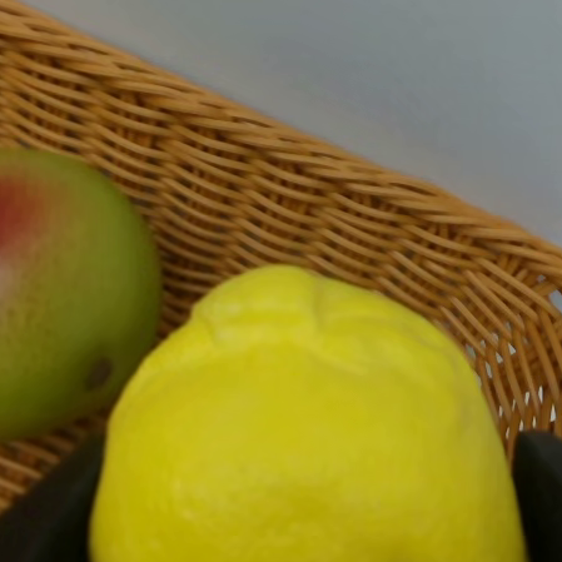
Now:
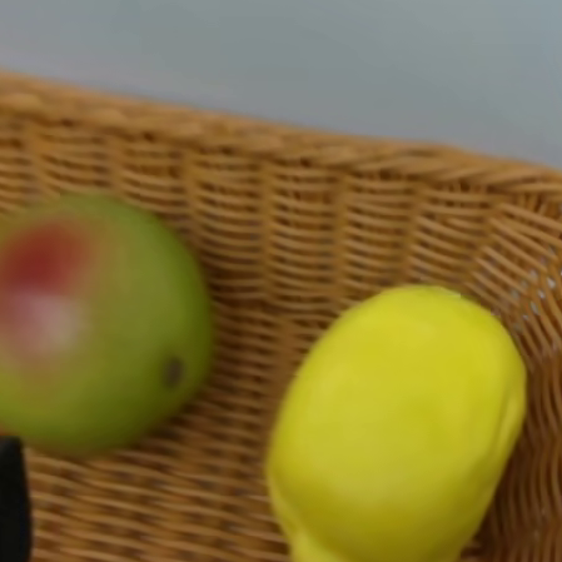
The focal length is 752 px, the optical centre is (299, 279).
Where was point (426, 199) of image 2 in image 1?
[409, 236]
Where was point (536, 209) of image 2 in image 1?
[515, 273]
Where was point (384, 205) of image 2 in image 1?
[366, 232]
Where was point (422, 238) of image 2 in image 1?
[394, 274]
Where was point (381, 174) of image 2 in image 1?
[371, 200]
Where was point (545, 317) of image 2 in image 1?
[498, 381]
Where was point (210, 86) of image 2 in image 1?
[216, 64]
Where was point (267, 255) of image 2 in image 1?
[229, 253]
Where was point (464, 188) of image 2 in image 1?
[451, 235]
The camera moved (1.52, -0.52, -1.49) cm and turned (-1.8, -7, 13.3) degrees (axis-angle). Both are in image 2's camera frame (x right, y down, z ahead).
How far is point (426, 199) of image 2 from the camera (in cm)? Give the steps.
Match in image 1: (409, 236)
Lens distortion: small
With the camera's turn undone = (409, 236) rotated by (1.8, 7, -13.3) degrees = (489, 175)
Shift in x = 489 − 426 = 63 px
Pixels from centre = 489 − 299 = 190 px
Depth = (focal length × move right − pixels from centre × move ahead) ÷ shift = (752 × 1.52 − 190 × (-1.49)) ÷ 63 = (1143.04 − (-283.1)) ÷ 63 = 1426.14 ÷ 63 = 22.6 cm
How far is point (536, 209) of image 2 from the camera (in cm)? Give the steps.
Match in image 1: (515, 273)
Lens distortion: small
With the camera's turn undone = (515, 273) rotated by (1.8, 7, -13.3) degrees = (608, 186)
Shift in x = 608 − 536 = 72 px
Pixels from centre = 608 − 299 = 309 px
Depth = (focal length × move right − pixels from centre × move ahead) ÷ shift = (752 × 1.52 − 309 × (-1.49)) ÷ 72 = (1143.04 − (-460.41)) ÷ 72 = 1603.45 ÷ 72 = 22.3 cm
